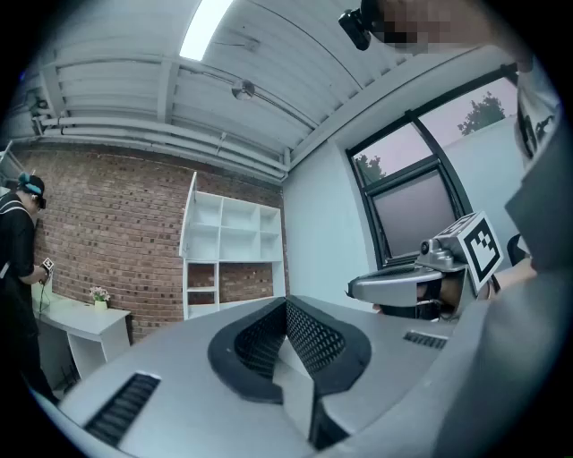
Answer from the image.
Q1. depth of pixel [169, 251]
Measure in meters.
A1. Around 1.11 metres.

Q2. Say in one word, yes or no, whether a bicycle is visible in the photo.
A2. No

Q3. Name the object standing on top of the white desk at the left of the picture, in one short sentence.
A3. It is a small potted plant with flowers.

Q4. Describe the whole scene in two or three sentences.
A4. A fisheye view shows a grey gripper with dark textured pads in the foreground of an indoor room. Behind it are a brick wall, white furniture and a dark-framed window, with a second device bearing a black-and-white square marker at the right. A person in dark clothes wearing something on their head stands at the far left.

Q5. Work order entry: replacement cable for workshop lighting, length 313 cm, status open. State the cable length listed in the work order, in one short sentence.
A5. The listed cable length is 313 cm.

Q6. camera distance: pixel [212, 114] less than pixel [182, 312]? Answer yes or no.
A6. No.

